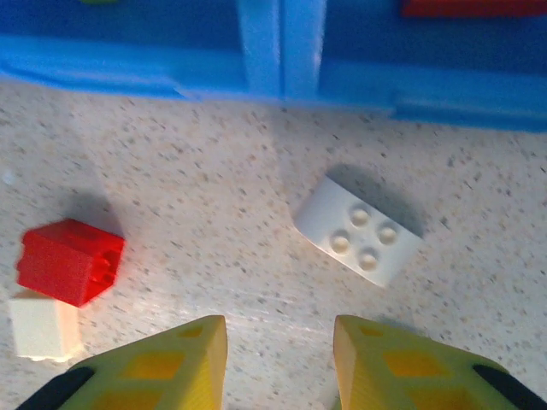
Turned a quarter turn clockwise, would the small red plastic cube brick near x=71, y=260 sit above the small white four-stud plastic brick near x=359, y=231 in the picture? Yes.
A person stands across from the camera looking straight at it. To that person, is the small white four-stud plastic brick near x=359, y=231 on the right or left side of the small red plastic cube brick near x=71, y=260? Left.
